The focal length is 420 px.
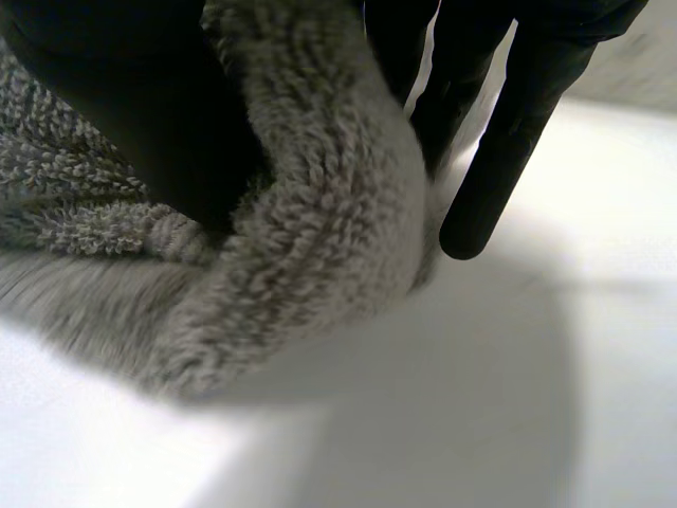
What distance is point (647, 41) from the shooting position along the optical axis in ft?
1.602

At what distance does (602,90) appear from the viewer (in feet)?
1.737

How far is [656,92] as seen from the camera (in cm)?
50.1

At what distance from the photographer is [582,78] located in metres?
0.536

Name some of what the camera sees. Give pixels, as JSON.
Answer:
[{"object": "towel", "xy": [318, 234]}]

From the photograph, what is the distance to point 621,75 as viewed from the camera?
0.514 meters
